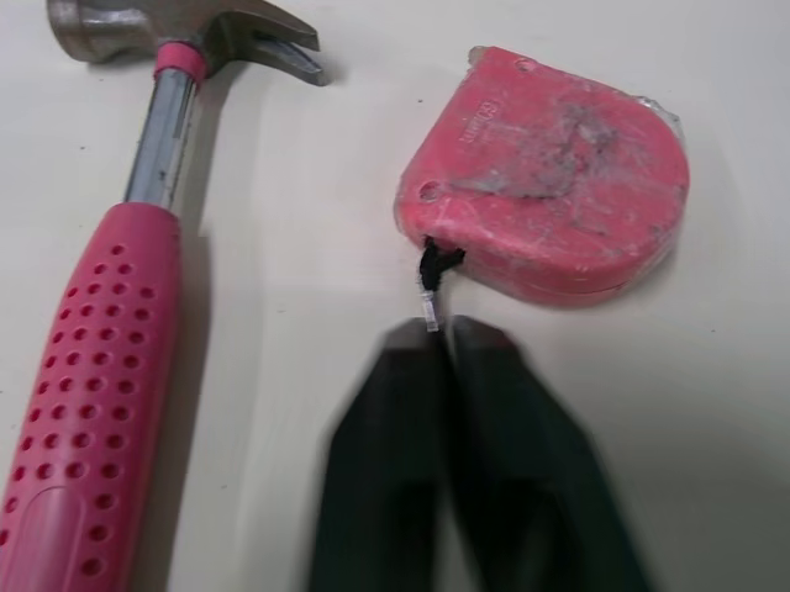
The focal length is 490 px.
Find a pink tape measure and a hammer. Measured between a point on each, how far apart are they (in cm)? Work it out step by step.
Pink tape measure: pixel (549, 186), depth: about 10.0 cm
Hammer: pixel (110, 359), depth: about 8.6 cm
Difference across the image: about 8.9 cm
Depth difference = 10.0 - 8.6 = 1.4 cm
Distance = sqrt(difference across the image^2 + depth difference^2) = sqrt(8.9^2 + 1.4^2) = 9.0 cm
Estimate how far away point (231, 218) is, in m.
0.12
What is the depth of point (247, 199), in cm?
11.8
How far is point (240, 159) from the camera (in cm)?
12.3
